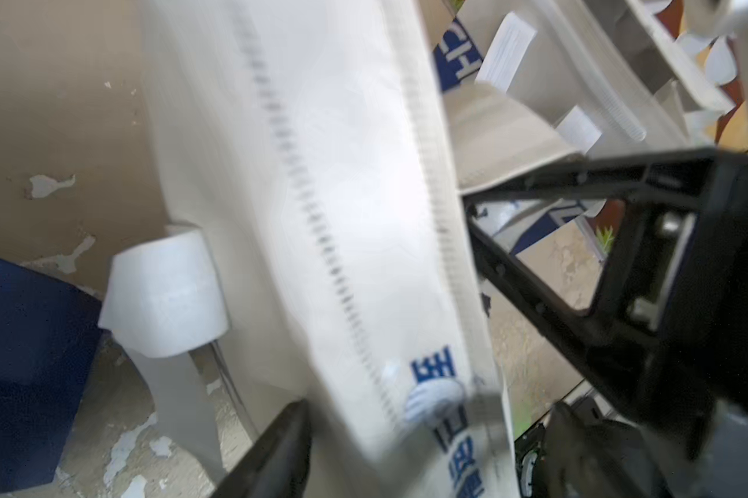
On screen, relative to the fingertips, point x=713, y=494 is lower.
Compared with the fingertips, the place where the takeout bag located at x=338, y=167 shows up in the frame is higher.
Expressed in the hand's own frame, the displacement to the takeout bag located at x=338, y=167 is 1.7 cm left, 6.2 cm up and 0.5 cm forward.
